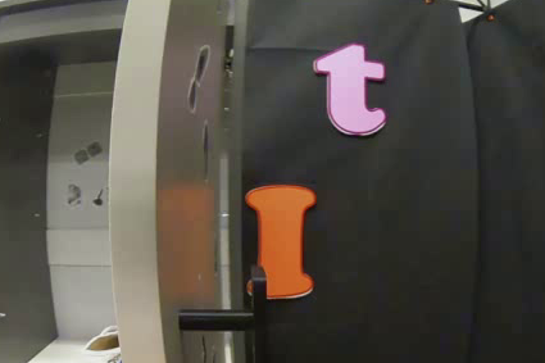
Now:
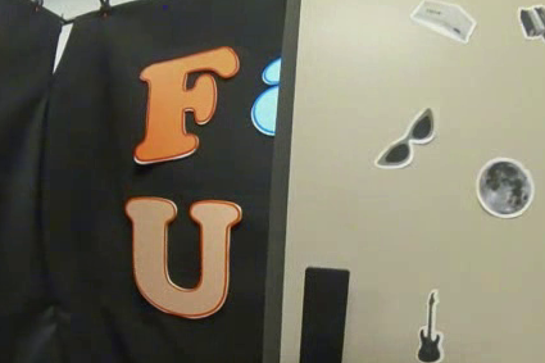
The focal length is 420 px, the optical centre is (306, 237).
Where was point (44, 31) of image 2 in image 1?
out of view
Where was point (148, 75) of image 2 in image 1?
out of view
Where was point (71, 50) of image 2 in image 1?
out of view
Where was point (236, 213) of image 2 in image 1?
hidden
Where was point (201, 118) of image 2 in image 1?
out of view
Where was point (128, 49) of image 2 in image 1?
out of view
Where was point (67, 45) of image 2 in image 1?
out of view
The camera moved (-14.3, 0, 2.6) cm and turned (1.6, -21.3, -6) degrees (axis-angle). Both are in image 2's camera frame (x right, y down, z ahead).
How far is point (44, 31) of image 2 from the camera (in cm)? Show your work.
Same point in image 1: out of view, so can't triangulate
Depth by eye ~ 98.8 cm
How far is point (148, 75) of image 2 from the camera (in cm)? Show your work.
Same point in image 1: out of view, so can't triangulate
Depth by eye ~ 101.0 cm
